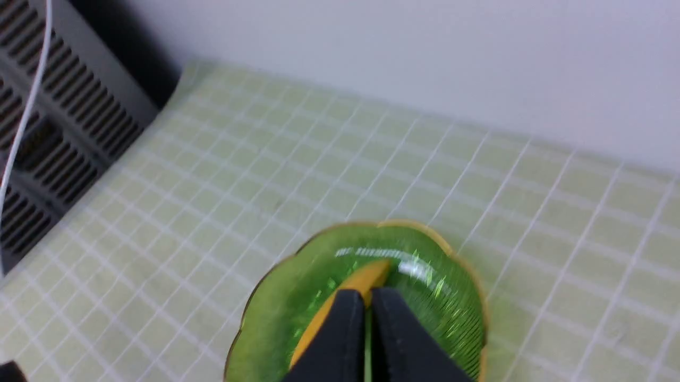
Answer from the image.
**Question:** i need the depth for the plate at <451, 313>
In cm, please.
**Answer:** 41.8 cm.

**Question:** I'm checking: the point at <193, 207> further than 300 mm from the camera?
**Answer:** Yes.

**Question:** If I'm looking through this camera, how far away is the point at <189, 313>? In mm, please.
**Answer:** 539 mm.

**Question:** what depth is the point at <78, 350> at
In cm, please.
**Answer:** 54.4 cm.

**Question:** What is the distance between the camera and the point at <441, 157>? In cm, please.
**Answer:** 58.2 cm.

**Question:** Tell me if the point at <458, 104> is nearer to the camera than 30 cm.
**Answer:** No.

